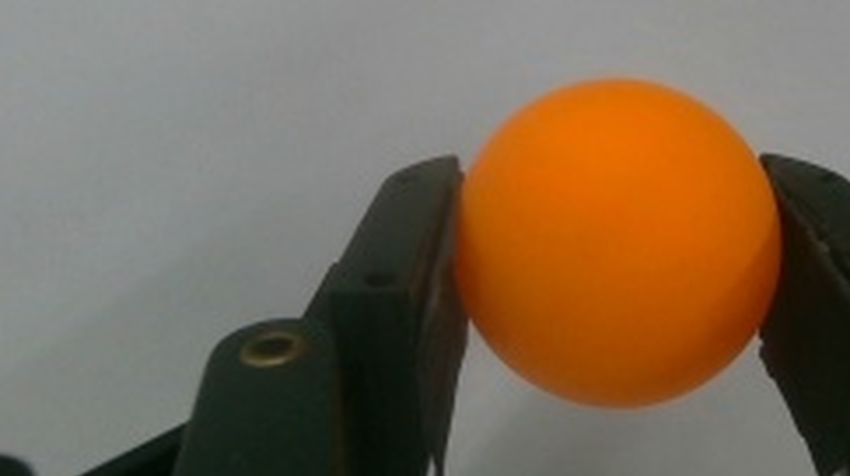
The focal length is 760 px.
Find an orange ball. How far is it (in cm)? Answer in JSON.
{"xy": [620, 229], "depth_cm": 6.8}
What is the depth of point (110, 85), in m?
0.189
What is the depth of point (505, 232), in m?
0.072
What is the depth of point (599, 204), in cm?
6.8
